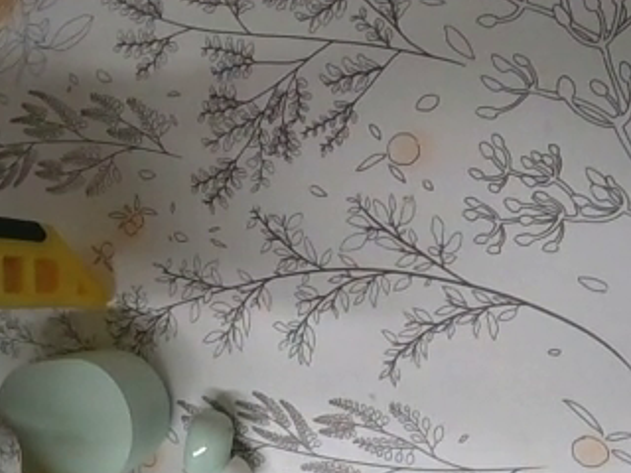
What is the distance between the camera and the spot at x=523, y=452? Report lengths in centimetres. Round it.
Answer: Approximately 20 centimetres.
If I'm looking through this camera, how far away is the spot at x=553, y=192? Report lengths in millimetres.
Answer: Roughly 193 millimetres.
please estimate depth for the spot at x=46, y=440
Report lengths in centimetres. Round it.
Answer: Its depth is about 24 centimetres.
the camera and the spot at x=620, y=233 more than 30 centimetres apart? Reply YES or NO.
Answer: NO
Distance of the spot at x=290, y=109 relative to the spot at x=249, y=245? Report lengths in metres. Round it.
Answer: About 0.04 metres.
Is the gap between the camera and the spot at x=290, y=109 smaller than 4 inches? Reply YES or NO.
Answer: NO
